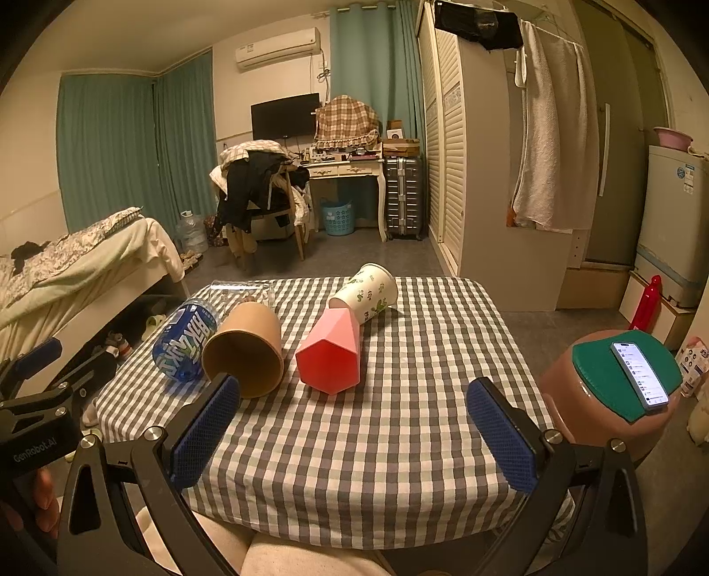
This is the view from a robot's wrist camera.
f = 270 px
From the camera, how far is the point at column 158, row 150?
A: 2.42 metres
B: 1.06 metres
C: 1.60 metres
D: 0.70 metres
A: 2.42 metres

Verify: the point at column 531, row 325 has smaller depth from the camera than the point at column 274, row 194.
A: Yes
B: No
A: Yes

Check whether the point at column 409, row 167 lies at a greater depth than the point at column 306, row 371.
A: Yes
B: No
A: Yes

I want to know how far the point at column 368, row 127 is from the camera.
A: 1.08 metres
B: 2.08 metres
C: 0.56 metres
B: 2.08 metres

